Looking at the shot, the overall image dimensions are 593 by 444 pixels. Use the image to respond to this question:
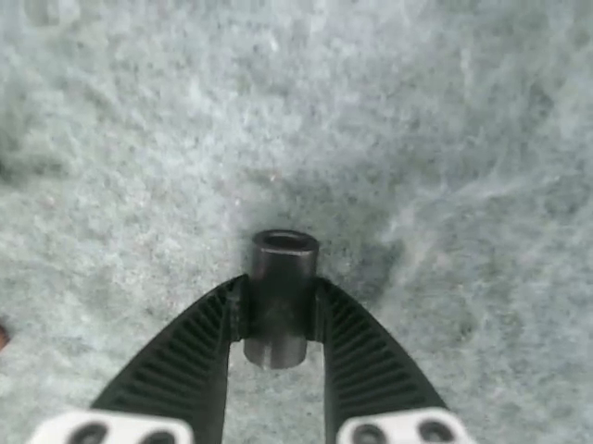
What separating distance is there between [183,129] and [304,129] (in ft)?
0.106

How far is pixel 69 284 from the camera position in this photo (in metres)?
0.124

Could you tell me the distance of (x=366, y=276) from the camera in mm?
125

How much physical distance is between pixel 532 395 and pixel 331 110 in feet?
0.372

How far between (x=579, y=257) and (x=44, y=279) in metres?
0.158

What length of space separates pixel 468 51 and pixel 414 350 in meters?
0.088

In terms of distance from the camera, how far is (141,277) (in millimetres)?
124

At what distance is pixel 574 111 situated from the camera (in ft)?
0.369

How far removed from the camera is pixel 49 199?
4.60 inches

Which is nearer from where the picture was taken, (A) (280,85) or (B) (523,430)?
(A) (280,85)

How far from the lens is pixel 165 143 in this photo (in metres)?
0.113

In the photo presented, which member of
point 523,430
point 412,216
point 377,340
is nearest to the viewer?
point 377,340

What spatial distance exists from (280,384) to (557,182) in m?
0.103

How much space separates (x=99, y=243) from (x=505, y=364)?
13.0cm

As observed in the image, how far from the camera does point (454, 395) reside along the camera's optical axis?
0.450 feet

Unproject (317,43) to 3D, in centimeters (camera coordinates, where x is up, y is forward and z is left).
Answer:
(4.6, 10.7, -0.3)

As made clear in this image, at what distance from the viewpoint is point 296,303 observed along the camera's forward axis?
0.112m

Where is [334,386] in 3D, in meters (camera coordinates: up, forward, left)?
(-0.034, 0.088, -0.006)

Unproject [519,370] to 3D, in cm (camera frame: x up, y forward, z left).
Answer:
(-4.8, 13.5, -6.9)

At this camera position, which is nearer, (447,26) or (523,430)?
(447,26)

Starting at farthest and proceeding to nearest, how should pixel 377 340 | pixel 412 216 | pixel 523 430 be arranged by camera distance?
pixel 523 430, pixel 412 216, pixel 377 340

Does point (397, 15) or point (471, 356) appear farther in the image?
point (471, 356)

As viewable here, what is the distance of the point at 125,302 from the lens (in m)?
0.126
